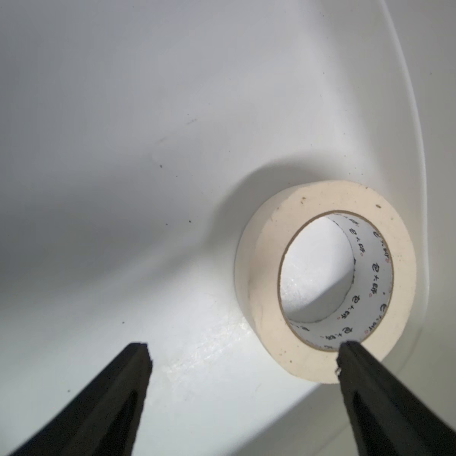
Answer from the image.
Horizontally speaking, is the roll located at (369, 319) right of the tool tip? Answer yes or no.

Yes.

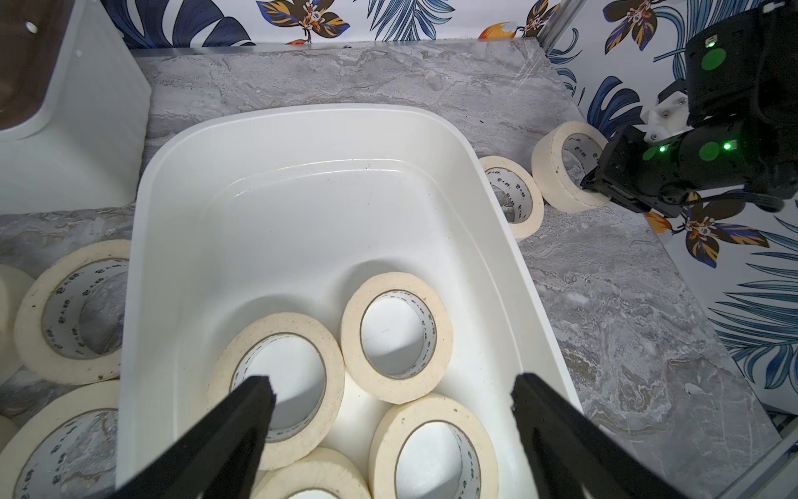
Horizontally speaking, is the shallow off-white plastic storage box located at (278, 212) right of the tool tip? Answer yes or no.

No.

